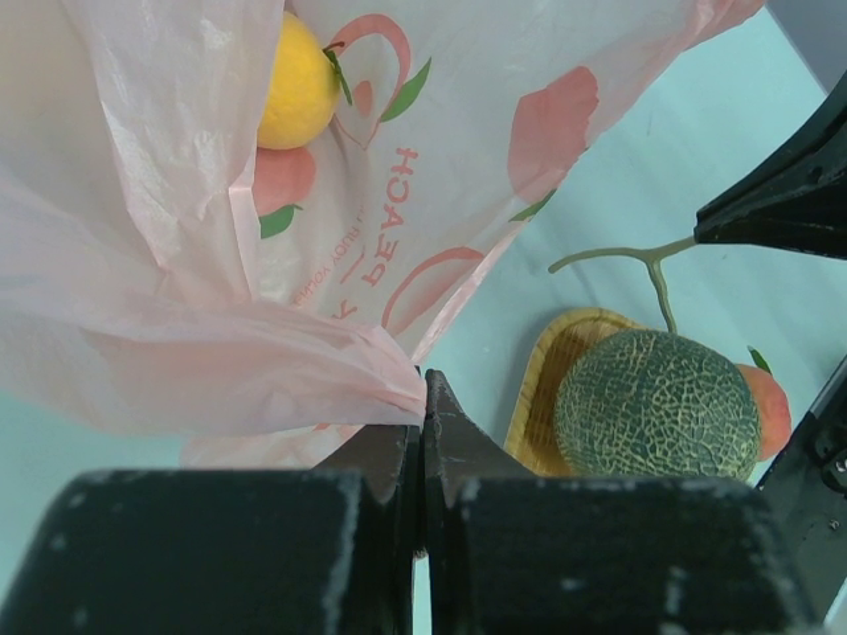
<question>Someone behind the camera has a finger on the melon. Should I tell them to slide it right or left to reach the yellow fruit at (305, 82)?</question>
<answer>left</answer>
<question>Compared with the spot now at the image centre, does the melon slip out of the picture earlier or later when the camera turns right?</question>
<answer>later</answer>
<question>Taking the top-left corner as the origin, which would have the maximum y pixel coordinate, the yellow fruit at (305, 82) or the melon?</question>
<answer>the melon</answer>
